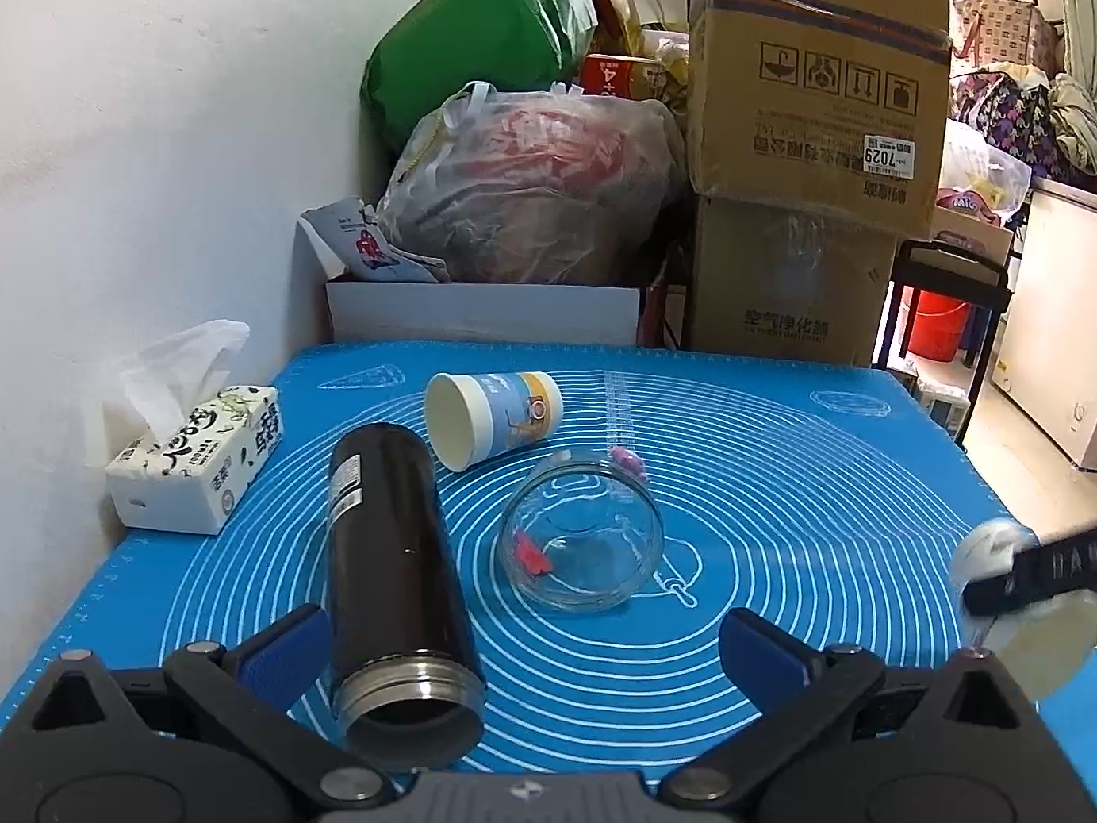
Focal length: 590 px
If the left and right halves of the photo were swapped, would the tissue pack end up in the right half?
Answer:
Yes
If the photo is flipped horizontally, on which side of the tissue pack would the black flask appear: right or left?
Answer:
Left
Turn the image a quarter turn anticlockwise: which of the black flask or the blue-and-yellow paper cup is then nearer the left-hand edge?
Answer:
The blue-and-yellow paper cup
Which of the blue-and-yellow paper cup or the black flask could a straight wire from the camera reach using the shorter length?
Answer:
The black flask
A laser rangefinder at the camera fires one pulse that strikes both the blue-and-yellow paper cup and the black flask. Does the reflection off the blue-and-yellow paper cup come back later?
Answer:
Yes
